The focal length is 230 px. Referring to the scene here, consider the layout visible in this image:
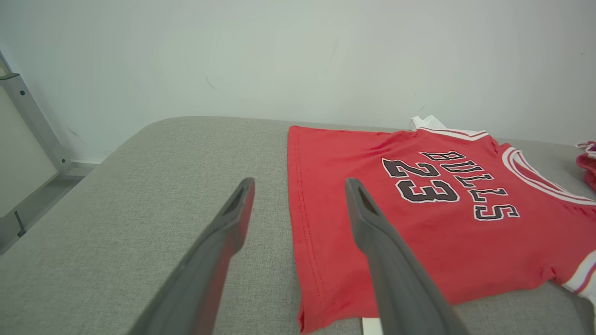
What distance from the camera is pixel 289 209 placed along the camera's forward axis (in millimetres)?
246

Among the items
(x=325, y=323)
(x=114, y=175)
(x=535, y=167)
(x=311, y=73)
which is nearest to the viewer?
(x=325, y=323)

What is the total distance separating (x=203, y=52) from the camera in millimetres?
526

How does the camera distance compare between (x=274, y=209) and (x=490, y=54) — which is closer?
(x=274, y=209)

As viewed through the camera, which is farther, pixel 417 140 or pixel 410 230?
pixel 417 140

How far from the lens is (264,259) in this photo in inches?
8.06

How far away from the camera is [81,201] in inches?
10.26

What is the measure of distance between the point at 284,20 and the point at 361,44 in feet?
0.589

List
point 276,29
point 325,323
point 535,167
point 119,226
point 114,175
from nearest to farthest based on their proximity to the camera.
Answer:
point 325,323 < point 119,226 < point 114,175 < point 535,167 < point 276,29

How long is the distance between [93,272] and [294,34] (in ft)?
1.716

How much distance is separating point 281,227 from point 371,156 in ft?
0.587

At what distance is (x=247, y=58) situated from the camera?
0.532m

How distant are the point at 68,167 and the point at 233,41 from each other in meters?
0.645

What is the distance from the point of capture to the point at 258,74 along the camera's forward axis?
553 millimetres

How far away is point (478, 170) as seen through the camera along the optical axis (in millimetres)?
324

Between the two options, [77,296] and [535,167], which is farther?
[535,167]

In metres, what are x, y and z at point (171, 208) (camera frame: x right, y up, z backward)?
(-0.136, -0.052, -0.247)

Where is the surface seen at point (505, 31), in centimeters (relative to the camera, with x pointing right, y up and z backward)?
(48.3, 29.8, -49.5)

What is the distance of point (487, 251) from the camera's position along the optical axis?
0.219 metres

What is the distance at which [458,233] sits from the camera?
0.766ft

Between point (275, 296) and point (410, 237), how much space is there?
14.2 cm

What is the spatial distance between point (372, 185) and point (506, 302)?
161 mm

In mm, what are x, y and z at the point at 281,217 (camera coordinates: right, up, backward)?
(-15, -59, -240)
